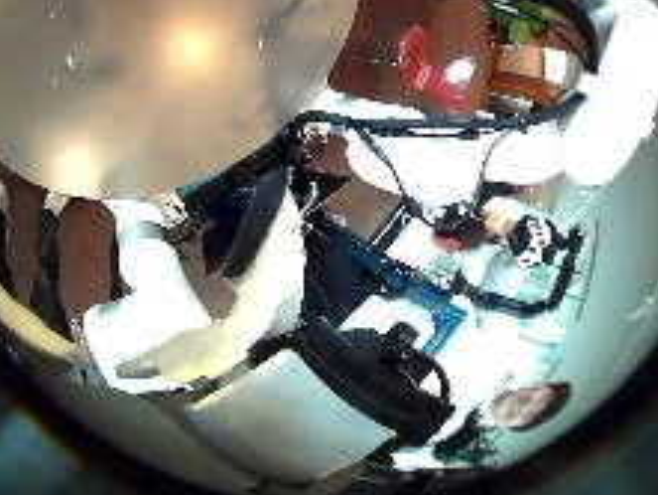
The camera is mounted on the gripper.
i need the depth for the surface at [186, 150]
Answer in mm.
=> 320 millimeters
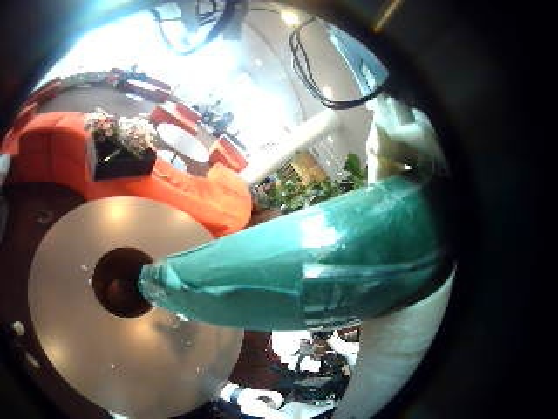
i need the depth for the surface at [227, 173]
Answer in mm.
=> 2382 millimeters
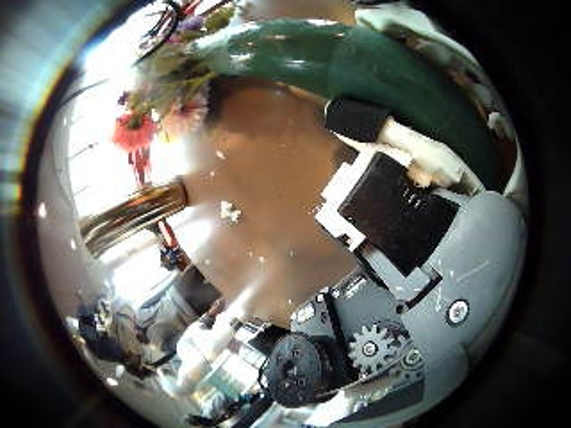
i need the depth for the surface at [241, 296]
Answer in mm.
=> 369 millimeters
